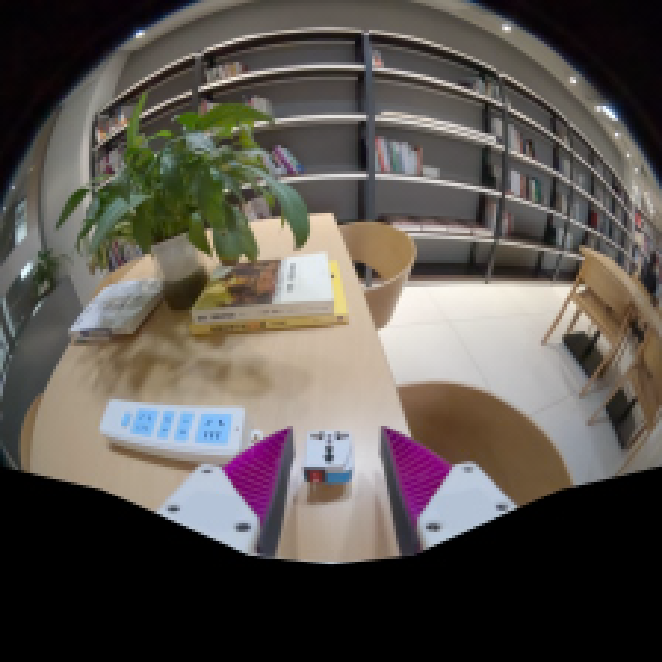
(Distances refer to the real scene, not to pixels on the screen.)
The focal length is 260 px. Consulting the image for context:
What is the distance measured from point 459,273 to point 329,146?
4.728ft

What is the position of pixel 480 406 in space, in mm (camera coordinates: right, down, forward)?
(190, 97, 280)

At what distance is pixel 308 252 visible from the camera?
57.2cm

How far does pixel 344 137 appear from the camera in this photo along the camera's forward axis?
57.25 inches

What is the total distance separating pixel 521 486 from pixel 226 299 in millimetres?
477

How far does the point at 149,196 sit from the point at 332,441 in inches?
13.31

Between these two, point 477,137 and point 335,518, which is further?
point 477,137

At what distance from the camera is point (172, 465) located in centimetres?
19.5

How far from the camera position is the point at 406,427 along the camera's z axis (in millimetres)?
233

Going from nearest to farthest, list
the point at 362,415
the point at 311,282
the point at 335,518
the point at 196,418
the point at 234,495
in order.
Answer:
the point at 234,495, the point at 335,518, the point at 196,418, the point at 362,415, the point at 311,282

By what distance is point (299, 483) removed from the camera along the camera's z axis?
0.195 meters

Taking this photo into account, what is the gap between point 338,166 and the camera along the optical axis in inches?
63.03

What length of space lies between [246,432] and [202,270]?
31.9 cm

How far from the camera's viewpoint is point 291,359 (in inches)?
12.27

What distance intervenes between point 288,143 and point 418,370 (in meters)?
1.699

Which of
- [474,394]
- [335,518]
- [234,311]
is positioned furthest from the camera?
[234,311]

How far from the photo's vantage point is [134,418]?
203 mm

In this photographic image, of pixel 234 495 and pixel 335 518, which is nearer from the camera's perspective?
pixel 234 495

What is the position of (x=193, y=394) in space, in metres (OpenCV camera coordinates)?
(-0.164, 0.076, 0.269)

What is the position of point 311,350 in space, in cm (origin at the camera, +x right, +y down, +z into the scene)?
(-2.5, 2.5, 32.2)

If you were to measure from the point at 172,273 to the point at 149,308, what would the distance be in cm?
9.6

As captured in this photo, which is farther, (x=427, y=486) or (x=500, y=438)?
(x=500, y=438)

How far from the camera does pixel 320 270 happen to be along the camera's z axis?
1.307 ft
